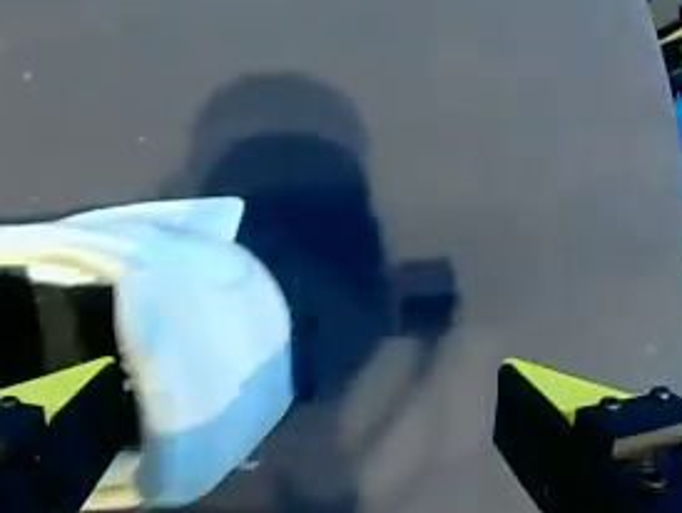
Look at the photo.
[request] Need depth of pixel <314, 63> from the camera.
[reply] 0.202 m
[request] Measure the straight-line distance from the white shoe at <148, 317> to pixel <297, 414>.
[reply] 0.125 m
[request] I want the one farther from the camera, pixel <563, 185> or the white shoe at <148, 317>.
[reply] pixel <563, 185>
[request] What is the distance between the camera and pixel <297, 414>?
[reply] 0.211 m
